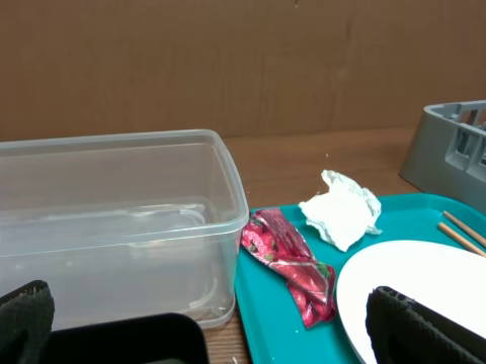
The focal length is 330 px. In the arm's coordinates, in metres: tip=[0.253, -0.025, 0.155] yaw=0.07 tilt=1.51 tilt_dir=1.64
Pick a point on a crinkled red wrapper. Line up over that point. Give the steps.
Crinkled red wrapper: at (272, 241)
Going straight down, the gripper lands: below the picture
Offset right in the picture ~ 0.062 m
Offset up in the picture ~ 0.197 m
Picture right, in the arm's axes = (cos(yaw), sin(yaw)) = (cos(0.07), sin(0.07)) = (0.998, 0.070)
Picture up, in the arm's axes = (-sin(yaw), cos(yaw)) = (-0.070, 0.998)
Move = offset right * picture right + offset up * picture up = 0.062 * (0.998, 0.070) + 0.197 * (-0.070, 0.998) = (0.048, 0.201) m
New position = tip + move = (0.253, -0.025) + (0.048, 0.201) = (0.301, 0.176) m
Length of the move = sqrt(0.048**2 + 0.201**2) = 0.207 m
Lined up already (within 0.02 m)? 0.207 >= 0.02, so no
